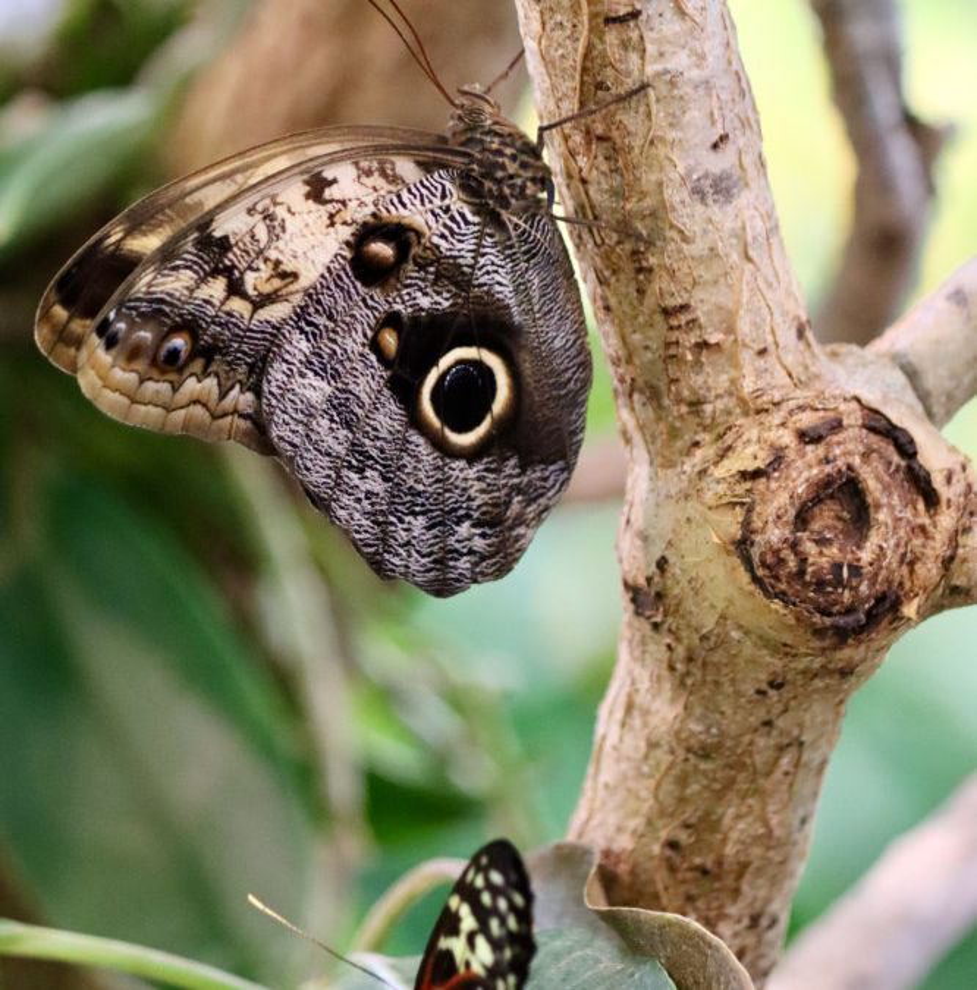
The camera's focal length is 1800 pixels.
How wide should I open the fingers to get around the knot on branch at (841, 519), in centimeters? 3.0 cm
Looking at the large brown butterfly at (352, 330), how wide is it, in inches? 3.1 in
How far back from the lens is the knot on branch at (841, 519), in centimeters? 23.1 cm
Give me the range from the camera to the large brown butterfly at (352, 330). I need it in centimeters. 26.9 cm
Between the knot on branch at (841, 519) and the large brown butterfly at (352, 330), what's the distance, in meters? 0.080 m
